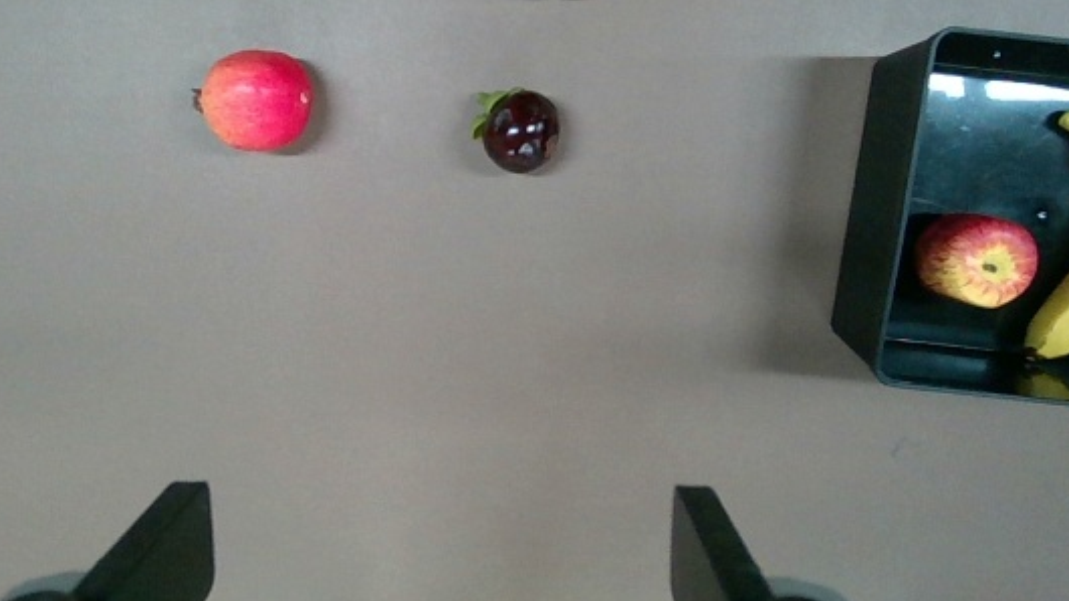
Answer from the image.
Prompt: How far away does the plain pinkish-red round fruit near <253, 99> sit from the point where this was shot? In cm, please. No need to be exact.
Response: Looks like 55 cm.

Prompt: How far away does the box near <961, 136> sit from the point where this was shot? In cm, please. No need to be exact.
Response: Looks like 61 cm.

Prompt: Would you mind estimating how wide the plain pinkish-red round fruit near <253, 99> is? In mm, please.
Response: Close to 84 mm.

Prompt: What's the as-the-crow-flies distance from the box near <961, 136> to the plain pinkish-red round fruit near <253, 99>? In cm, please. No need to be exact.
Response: ~54 cm

